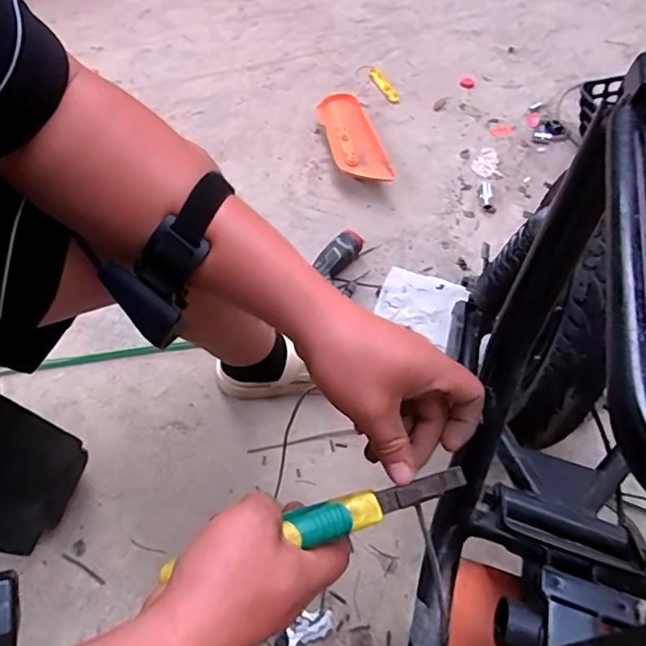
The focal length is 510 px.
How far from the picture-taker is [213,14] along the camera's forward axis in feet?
5.365

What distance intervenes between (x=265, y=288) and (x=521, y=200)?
40.09 inches

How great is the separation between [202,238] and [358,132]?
1.038 m

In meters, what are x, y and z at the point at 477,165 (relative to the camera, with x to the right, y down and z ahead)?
(0.373, -0.384, 1.242)

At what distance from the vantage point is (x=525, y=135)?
1324 mm

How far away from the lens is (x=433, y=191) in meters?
1.203

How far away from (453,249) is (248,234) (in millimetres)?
844

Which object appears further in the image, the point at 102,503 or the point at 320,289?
the point at 102,503

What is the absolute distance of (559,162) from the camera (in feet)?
4.119

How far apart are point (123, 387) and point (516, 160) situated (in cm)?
104.0

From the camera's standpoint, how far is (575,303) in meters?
0.552

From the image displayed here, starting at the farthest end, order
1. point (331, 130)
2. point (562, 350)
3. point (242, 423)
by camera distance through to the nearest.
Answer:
point (331, 130) > point (242, 423) > point (562, 350)

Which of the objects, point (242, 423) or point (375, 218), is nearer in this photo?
point (242, 423)

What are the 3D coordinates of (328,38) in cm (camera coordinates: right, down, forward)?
(1.7, -85.4, 148.3)

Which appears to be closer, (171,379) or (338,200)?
(171,379)

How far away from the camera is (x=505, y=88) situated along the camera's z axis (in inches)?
56.40

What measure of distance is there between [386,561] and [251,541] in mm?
561

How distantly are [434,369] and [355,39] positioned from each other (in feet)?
4.988

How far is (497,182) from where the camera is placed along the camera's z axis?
3.986 ft

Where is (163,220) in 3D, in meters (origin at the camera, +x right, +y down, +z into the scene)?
(-0.104, -0.067, 0.323)

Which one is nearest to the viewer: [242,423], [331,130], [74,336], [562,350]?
[562,350]

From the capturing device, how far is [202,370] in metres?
0.921

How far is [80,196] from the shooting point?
1.044ft
